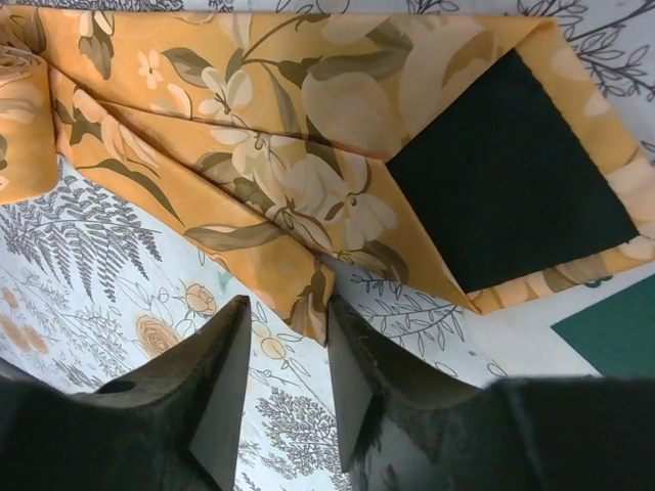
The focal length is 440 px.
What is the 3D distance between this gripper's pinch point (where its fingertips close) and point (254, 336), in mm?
44

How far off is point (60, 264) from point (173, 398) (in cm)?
22.1

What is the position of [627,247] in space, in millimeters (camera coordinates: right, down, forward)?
(64, 0, 100)

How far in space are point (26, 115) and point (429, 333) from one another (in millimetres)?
158

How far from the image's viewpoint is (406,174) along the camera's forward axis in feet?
0.371

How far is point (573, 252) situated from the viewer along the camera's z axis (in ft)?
0.339

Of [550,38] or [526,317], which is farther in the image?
[526,317]

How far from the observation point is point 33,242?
9.75 inches

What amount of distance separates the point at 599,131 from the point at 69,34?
6.29 inches

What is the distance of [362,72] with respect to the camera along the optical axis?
10.6 centimetres

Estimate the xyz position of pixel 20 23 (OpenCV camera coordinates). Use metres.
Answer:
(-0.111, -0.081, 0.151)

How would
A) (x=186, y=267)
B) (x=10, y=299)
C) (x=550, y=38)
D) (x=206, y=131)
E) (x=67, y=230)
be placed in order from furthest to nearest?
(x=10, y=299), (x=67, y=230), (x=186, y=267), (x=206, y=131), (x=550, y=38)

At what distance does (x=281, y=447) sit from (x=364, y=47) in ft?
0.619

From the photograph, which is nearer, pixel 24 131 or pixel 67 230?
pixel 24 131

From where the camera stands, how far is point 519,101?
0.311ft

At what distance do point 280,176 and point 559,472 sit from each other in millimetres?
111

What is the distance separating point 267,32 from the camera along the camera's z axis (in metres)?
0.113

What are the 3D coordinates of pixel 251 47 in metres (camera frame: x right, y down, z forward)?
(-0.020, -0.053, 0.117)

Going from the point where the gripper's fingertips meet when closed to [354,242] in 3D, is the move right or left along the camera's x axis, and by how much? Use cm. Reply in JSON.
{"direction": "right", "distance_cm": 2.1}

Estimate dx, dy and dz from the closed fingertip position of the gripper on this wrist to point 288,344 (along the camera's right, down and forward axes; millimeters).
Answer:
(-3, 19, 27)

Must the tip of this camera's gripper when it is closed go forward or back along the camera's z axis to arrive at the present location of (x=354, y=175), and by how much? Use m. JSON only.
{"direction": "back", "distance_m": 0.030}

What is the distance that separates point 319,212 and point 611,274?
0.238 ft

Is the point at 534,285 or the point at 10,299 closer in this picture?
the point at 534,285

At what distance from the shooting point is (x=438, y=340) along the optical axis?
13.9cm

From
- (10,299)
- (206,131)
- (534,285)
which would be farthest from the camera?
(10,299)

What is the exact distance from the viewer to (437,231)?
0.117 m

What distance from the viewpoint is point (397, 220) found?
0.120 metres
